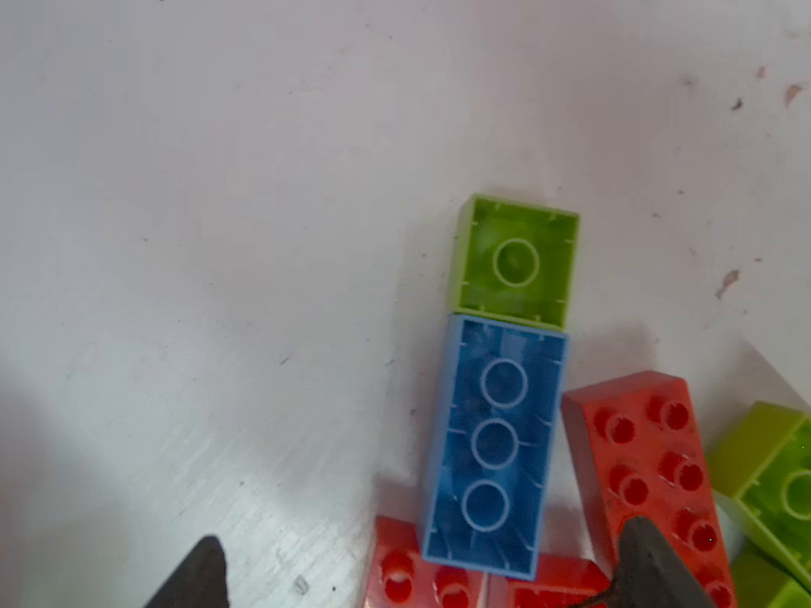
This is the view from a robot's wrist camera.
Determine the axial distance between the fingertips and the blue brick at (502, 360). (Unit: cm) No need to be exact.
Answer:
Roughly 6 cm ahead of the tips.
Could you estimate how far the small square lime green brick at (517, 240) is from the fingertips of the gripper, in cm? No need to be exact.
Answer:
Something like 9 cm.
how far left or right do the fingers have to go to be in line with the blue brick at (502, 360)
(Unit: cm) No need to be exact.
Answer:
For the blue brick at (502, 360): 4 cm right.
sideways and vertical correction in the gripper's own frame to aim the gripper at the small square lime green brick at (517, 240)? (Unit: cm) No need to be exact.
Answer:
Move 4 cm right and 3 cm up.
